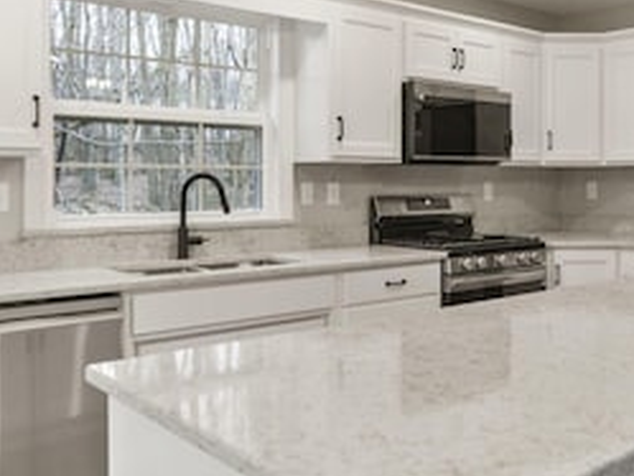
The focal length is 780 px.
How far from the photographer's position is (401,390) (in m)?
1.33

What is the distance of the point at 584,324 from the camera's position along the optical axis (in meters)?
1.82

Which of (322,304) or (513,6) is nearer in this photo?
(322,304)

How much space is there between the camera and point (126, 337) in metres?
3.04

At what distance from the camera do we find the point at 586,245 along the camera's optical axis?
4.42m

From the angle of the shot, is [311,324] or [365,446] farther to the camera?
[311,324]

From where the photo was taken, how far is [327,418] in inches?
46.8

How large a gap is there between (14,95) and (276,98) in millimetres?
1324

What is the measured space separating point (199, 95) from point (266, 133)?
38cm

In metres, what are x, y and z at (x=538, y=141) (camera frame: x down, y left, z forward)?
(-0.62, -1.42, 4.82)

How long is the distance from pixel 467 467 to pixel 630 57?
4.21 metres

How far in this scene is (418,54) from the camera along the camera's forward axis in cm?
421

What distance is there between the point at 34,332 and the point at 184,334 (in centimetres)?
53

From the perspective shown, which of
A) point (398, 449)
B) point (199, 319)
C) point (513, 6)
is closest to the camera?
point (398, 449)

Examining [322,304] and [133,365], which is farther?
[322,304]

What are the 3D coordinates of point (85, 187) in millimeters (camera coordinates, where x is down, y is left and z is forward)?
(-233, 966, 3674)

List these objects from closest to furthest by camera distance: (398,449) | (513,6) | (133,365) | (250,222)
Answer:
(398,449) → (133,365) → (250,222) → (513,6)

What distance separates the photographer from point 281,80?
410 cm

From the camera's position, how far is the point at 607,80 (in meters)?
4.67

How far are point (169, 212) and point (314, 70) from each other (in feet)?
3.24

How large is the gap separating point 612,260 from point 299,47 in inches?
84.8

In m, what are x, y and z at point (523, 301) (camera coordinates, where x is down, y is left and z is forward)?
(0.19, -0.60, 2.21)

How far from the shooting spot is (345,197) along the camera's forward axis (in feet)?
14.3
